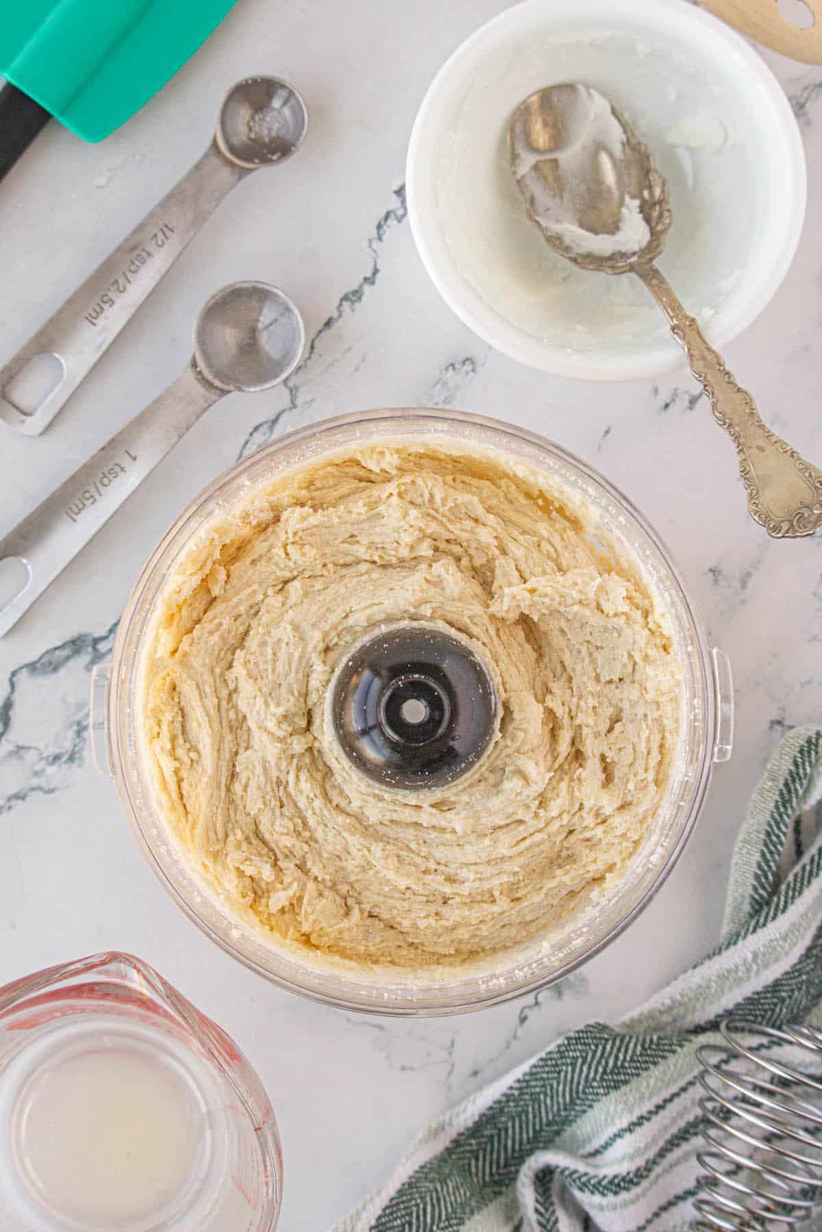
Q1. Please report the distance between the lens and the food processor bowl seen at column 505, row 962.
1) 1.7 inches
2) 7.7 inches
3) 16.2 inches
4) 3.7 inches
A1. 3

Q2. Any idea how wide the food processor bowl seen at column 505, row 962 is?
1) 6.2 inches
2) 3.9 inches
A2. 1

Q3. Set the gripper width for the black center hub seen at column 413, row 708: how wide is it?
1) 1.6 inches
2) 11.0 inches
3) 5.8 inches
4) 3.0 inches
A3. 1

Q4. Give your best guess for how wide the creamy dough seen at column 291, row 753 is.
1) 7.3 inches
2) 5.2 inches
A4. 2

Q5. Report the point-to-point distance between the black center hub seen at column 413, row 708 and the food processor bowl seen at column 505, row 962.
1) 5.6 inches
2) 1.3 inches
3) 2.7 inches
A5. 3

